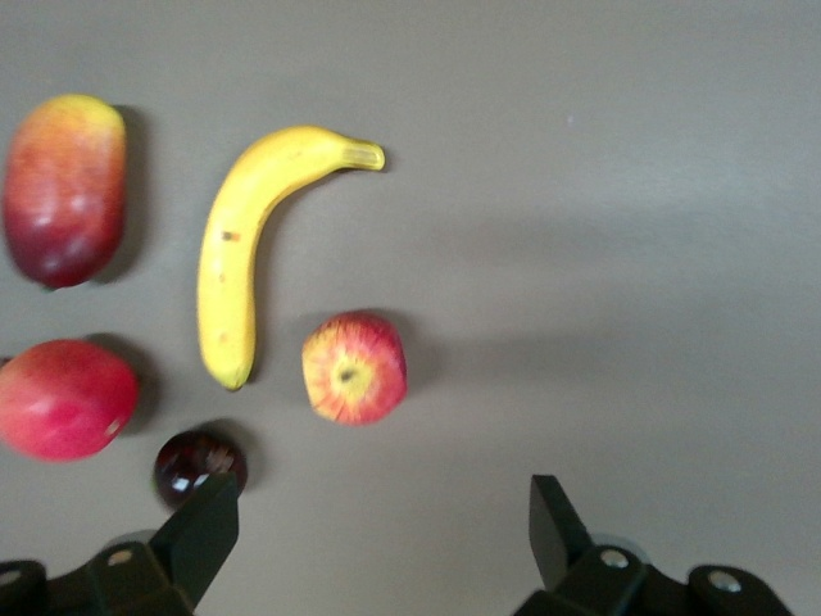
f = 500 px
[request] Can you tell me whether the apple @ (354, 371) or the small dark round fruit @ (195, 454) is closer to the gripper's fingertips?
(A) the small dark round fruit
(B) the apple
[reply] B
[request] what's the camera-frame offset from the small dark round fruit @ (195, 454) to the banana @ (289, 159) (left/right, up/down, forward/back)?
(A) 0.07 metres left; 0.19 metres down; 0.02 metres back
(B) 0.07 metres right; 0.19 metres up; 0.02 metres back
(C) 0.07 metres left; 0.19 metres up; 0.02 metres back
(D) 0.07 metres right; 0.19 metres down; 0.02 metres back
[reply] B
